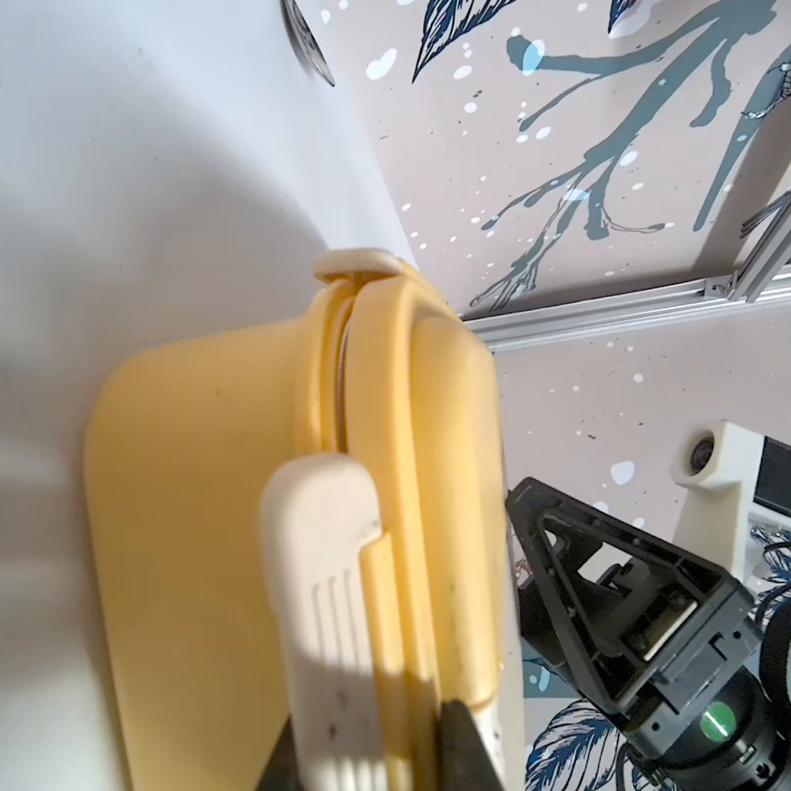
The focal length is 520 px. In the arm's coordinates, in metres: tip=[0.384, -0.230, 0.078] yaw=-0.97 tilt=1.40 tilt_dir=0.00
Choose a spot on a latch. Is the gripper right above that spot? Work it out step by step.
Latch: pixel (325, 584)
Where the gripper would land: (215, 728)
Gap right in the image ≈ -0.040 m (measured parallel to the ground, though from here the point appears right of the landing spot)
Gap up in the image ≈ 0.016 m
Image right, in the arm's axes = (cos(yaw), sin(yaw)) = (cos(-0.97), sin(-0.97)) = (0.565, -0.825)
Image up, in the arm's axes = (-sin(yaw), cos(yaw)) = (0.825, 0.565)
Move = gap right · image right + gap up · image up = -0.040 · (0.565, -0.825) + 0.016 · (0.825, 0.565) = (-0.009, 0.042) m
Goal = tip + move = (0.384, -0.230) + (-0.009, 0.042) = (0.375, -0.188) m
Length of the move = √((-0.009)² + 0.042²) = 0.043 m
Lined up (within 0.02 m)? 0.043 ≥ 0.02, so no
